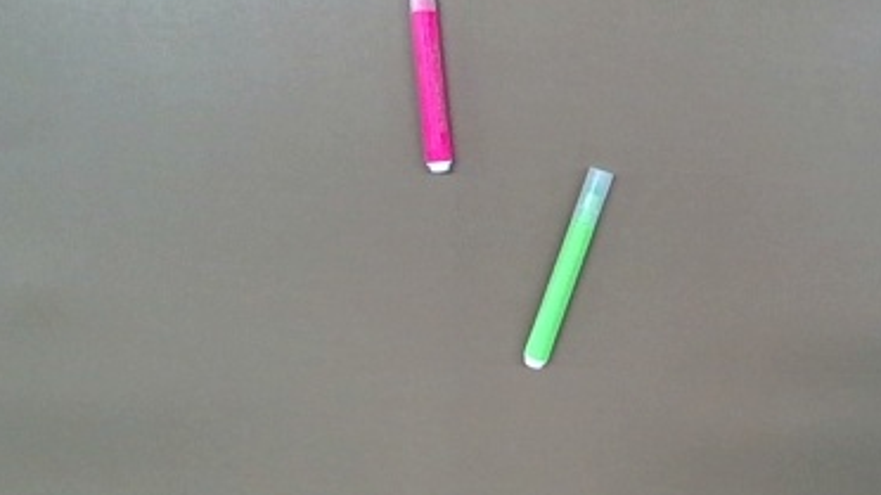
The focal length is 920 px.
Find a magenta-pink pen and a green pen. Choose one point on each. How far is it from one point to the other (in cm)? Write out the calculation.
Magenta-pink pen: at (427, 62), depth ≈ 55.7 cm
Green pen: at (569, 271), depth ≈ 57.5 cm
Offset across the image ≈ 15.4 cm
Depth offset = 57.5 - 55.7 = 1.8 cm
Distance = √(offset across the image² + depth offset²) = √(15.4² + 1.8²) = 15.5 cm
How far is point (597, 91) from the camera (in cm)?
56.8
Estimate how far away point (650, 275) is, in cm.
58.3
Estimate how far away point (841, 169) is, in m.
0.574
